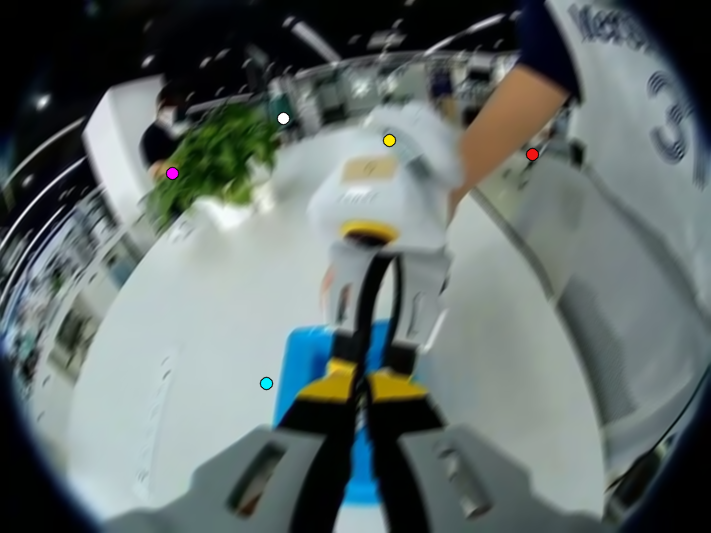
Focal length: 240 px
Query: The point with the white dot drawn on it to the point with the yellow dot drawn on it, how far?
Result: roughly 1727 mm
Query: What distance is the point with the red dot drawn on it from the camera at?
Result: roughly 1645 mm
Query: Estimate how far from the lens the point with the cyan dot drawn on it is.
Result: roughly 241 mm
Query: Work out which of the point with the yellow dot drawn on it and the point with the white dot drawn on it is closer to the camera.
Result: the point with the yellow dot drawn on it
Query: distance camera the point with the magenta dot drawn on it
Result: roughly 406 mm
